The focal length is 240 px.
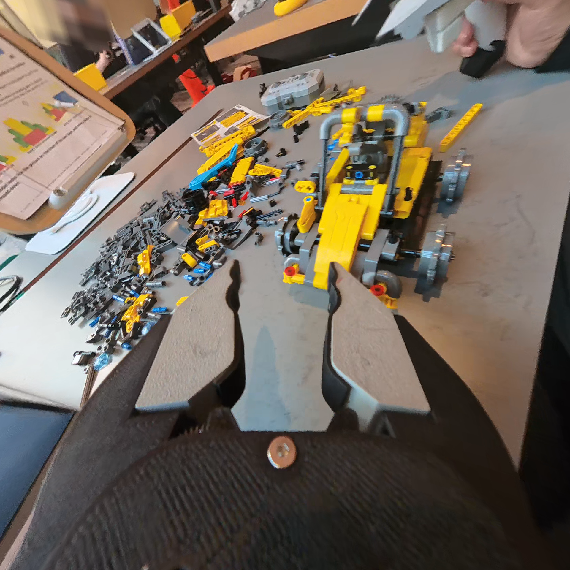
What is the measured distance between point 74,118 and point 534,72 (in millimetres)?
654

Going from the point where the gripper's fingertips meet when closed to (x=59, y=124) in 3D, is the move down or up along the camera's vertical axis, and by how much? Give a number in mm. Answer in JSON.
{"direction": "up", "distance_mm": 251}

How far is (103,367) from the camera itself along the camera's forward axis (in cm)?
23.1

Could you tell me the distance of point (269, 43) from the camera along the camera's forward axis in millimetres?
558

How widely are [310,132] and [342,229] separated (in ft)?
0.88

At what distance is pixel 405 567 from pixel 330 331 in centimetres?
5.5

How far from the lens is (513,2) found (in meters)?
0.21

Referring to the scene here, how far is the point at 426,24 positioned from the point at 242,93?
47.2 cm

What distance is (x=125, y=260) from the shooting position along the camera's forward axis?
1.019ft

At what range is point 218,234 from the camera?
11.11 inches

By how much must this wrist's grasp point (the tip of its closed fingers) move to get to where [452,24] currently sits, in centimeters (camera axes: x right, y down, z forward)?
(15.5, -22.6, 6.9)

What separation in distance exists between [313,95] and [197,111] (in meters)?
0.39

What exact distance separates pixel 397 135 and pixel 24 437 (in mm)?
334

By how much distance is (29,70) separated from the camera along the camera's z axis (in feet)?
1.29

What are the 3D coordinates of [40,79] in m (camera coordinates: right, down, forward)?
(-0.411, -0.347, 0.403)

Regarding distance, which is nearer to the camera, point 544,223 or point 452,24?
point 544,223

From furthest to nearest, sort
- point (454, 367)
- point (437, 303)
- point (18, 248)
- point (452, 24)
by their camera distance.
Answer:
point (18, 248), point (452, 24), point (437, 303), point (454, 367)

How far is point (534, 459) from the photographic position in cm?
12.7

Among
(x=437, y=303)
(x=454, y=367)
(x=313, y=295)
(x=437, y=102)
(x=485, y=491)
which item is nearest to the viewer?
(x=485, y=491)

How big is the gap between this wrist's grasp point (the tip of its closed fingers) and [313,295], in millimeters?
56

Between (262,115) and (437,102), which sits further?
(262,115)

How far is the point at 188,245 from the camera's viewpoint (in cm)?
28.6

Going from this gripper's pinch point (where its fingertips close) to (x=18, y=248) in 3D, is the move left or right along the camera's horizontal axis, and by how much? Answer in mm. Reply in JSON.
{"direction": "left", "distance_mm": 845}

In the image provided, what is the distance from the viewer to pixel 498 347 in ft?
0.45

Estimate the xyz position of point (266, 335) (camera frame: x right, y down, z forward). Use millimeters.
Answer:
(-15, 41, 192)

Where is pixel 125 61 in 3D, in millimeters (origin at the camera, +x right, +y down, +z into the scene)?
(-1092, -1531, 1639)

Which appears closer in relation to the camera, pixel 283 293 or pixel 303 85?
pixel 283 293
